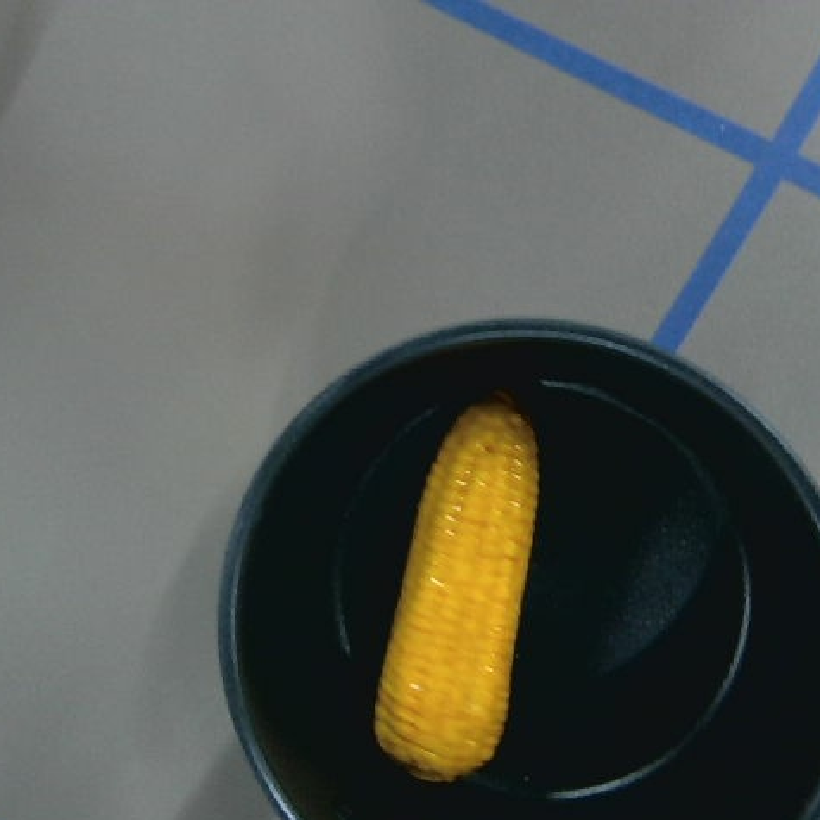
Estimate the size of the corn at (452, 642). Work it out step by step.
Actual size ≈ 13.1 cm
Opposite edges: (428, 779), (498, 395)
Size in pixels = √((498 - 428)² + (779 - 395)²) = 390 px
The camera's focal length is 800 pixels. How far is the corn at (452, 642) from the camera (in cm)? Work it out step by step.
Distance = focal length × actual size / size in pixels = 800 × 13.1 / 390 = 26.9 cm
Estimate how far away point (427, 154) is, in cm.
31.2
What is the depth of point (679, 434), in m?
0.279
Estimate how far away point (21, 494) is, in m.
0.346
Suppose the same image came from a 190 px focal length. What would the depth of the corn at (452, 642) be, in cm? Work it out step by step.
Distance = focal length × actual size / size in pixels = 190 × 13.1 / 390 = 6.4 cm
